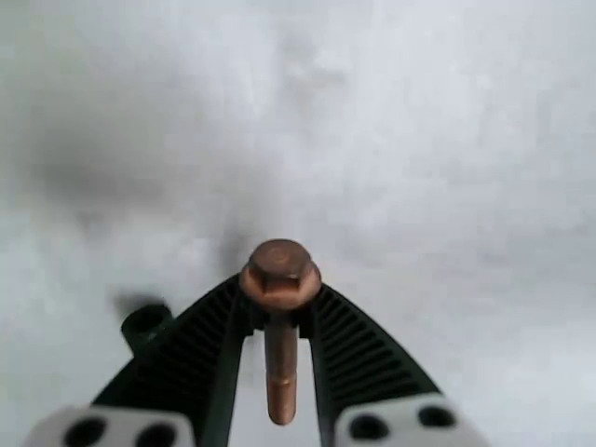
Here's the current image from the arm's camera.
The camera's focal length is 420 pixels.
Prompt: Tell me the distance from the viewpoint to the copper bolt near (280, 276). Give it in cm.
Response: 11.4 cm

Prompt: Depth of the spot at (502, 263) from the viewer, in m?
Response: 0.146 m

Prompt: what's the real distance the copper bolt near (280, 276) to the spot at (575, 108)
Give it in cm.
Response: 9.5 cm

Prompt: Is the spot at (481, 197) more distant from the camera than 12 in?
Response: No

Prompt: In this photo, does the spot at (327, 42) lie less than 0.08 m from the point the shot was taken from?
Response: No

